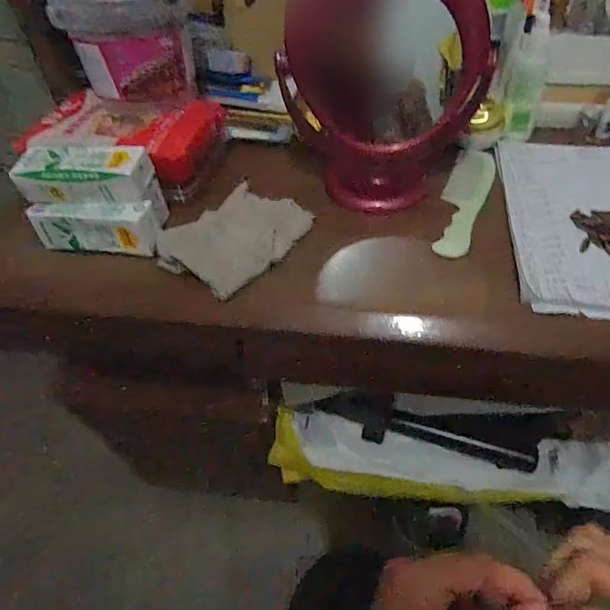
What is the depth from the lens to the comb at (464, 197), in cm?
55.8
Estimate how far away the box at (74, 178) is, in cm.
47.3
